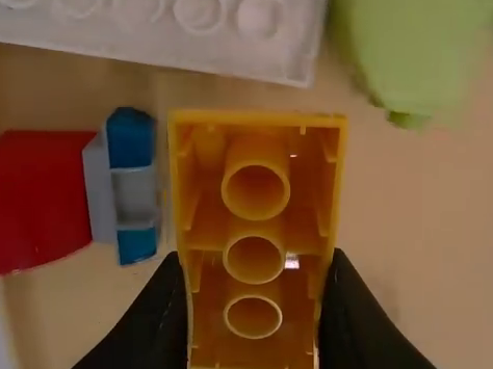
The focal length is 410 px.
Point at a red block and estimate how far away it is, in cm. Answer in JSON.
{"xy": [20, 202], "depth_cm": 11.2}
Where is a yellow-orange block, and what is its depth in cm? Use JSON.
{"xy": [254, 233], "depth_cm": 8.2}
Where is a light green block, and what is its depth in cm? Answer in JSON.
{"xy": [415, 34], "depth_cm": 8.9}
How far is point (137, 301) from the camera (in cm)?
6.8
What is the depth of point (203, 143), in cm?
8.5
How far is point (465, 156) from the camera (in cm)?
13.5
